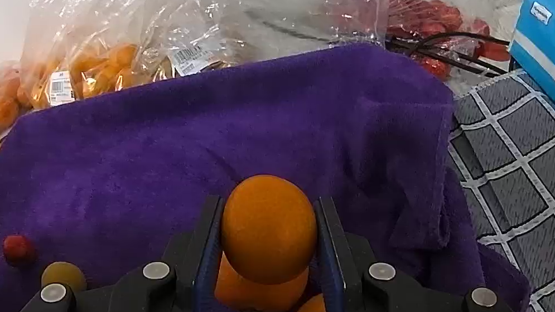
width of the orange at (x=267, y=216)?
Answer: 2.9 cm wide.
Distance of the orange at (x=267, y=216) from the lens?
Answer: It's roughly 9.9 cm from the lens.
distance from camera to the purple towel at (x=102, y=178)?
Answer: It's about 23.4 cm away.
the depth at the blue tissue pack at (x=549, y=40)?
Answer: I'd estimate 17.5 cm.
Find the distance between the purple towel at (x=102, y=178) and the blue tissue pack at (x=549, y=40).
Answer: The distance is about 34.0 cm.
